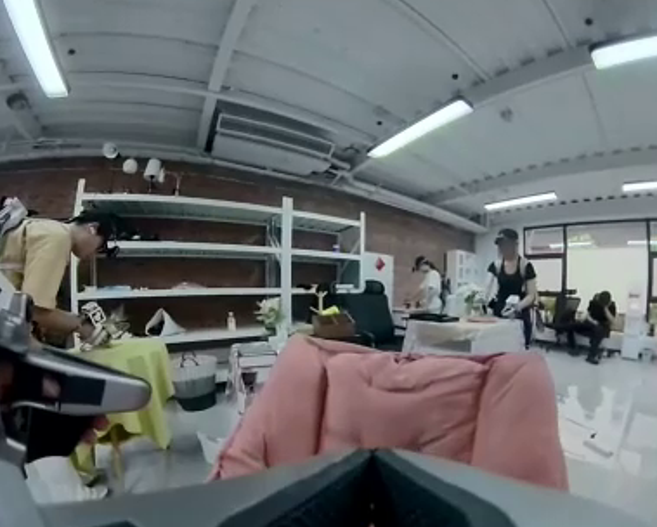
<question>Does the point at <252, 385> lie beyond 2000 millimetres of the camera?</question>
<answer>No</answer>
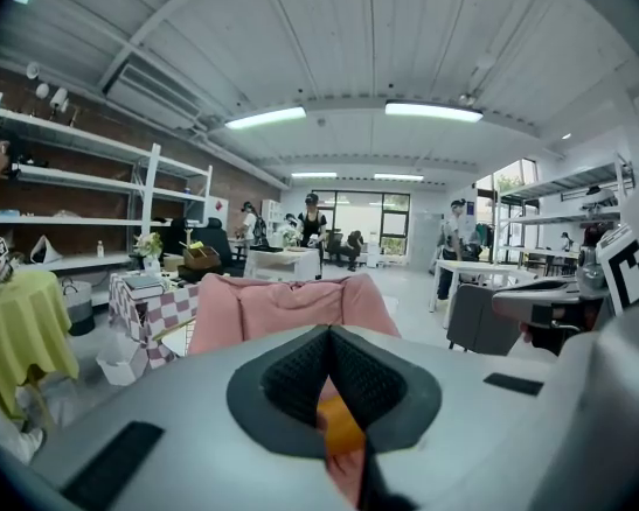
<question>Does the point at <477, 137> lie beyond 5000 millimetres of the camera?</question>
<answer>No</answer>
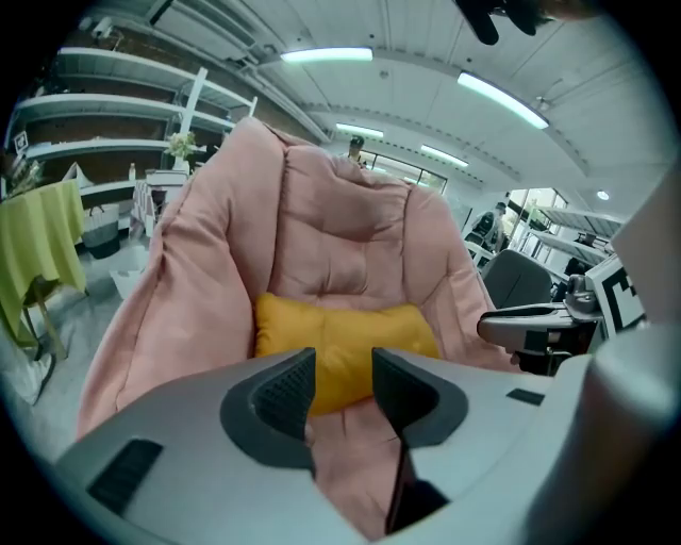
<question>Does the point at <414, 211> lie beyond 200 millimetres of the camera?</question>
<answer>Yes</answer>
